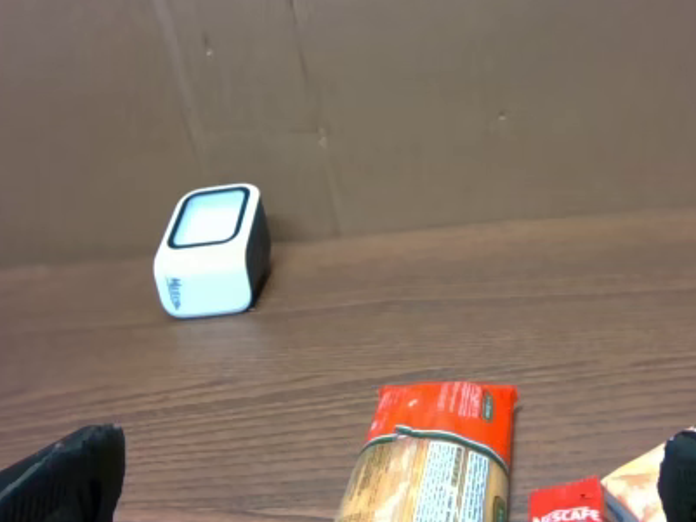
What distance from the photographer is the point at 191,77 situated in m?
0.612

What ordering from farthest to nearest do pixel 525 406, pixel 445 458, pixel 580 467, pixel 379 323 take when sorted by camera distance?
pixel 379 323, pixel 525 406, pixel 580 467, pixel 445 458

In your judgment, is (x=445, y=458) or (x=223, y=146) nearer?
(x=445, y=458)

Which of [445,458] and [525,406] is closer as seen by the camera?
[445,458]

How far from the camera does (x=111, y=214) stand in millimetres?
716

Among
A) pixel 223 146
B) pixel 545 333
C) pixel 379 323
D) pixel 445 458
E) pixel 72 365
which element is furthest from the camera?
pixel 223 146

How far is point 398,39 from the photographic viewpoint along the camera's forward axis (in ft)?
1.795

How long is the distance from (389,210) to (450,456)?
1.267 ft

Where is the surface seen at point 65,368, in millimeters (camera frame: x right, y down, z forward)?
(-244, 93, 510)

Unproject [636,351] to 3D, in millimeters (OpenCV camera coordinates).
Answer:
(201, 63, 377)

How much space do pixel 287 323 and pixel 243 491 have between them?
0.186 metres

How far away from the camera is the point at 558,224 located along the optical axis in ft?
1.900

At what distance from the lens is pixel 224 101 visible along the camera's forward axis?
2.024 feet

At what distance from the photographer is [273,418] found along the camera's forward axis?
1.289 ft

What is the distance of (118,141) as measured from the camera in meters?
0.668

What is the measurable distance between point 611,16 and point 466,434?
417 millimetres

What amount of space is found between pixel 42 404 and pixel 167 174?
0.302 m

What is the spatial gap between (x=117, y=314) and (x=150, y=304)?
3.2 centimetres

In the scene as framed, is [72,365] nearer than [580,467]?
No

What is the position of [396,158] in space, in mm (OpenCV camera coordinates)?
(54, -111, 605)

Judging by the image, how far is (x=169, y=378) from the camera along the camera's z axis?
46.3cm

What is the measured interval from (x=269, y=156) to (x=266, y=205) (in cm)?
5.9

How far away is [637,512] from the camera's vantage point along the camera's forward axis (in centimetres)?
24.5
